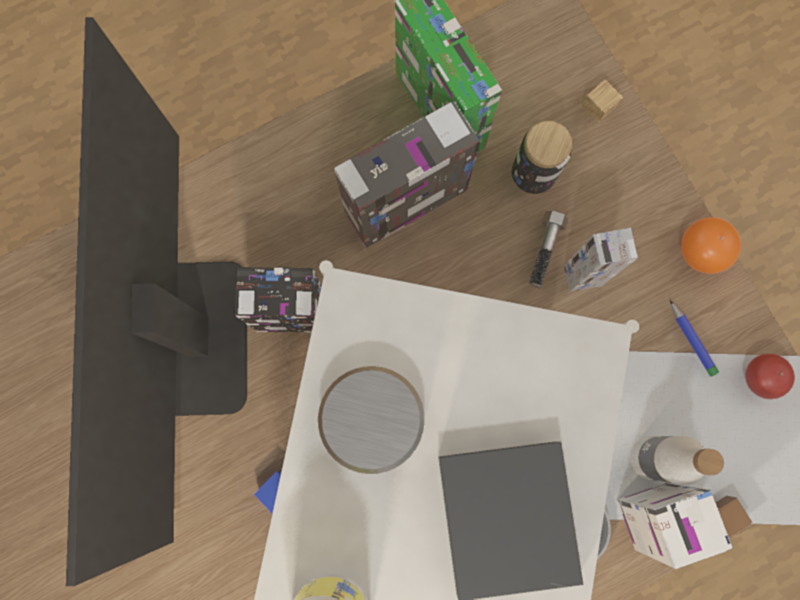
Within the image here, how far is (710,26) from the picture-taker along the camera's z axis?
2216 mm

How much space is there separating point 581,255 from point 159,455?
0.596 m

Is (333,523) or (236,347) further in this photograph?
(236,347)

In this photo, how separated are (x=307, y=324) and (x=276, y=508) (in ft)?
1.539

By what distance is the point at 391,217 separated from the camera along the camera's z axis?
1159 mm

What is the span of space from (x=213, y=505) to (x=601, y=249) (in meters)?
0.630

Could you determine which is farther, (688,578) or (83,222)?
(688,578)

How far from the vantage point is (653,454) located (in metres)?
1.085

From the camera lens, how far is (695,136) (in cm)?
216.7

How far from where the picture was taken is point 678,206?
125.5cm

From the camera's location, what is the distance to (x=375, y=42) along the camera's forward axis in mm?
2210

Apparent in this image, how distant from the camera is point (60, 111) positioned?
218.0 cm

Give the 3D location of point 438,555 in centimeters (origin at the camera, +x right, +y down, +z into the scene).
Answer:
(3.1, 20.6, 68.8)

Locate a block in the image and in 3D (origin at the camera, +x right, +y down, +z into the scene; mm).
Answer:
(601, 100), at (294, -291, 1242)

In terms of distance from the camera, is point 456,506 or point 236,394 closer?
point 456,506

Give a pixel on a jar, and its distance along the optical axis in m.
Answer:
[541, 157], 1.131 m

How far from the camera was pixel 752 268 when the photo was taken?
2110mm

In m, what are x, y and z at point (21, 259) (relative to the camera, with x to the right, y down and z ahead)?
(-0.552, -0.059, 1.243)

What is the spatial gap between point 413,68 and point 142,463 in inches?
24.74
